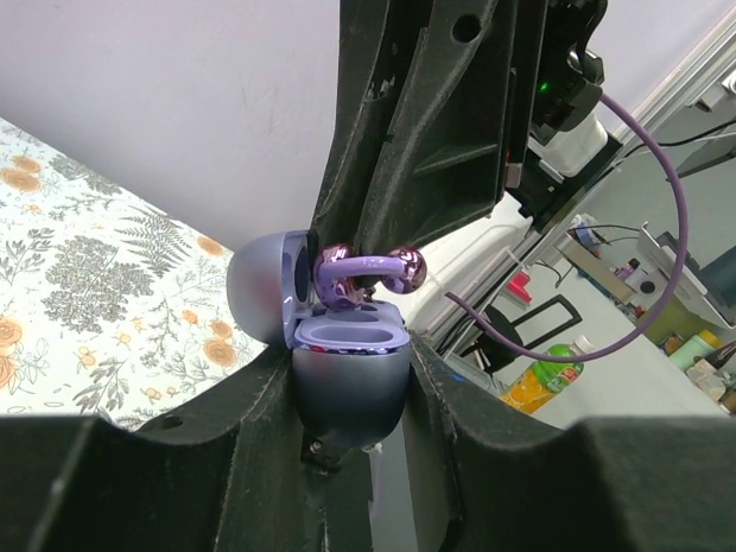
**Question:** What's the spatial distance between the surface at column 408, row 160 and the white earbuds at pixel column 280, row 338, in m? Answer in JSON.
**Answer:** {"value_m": null}

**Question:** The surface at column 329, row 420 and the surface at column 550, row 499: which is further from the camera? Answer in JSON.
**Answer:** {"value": "surface at column 329, row 420"}

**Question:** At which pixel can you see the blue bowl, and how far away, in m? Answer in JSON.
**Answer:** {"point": null, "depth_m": null}

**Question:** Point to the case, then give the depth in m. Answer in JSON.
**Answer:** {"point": [349, 378], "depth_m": 0.096}

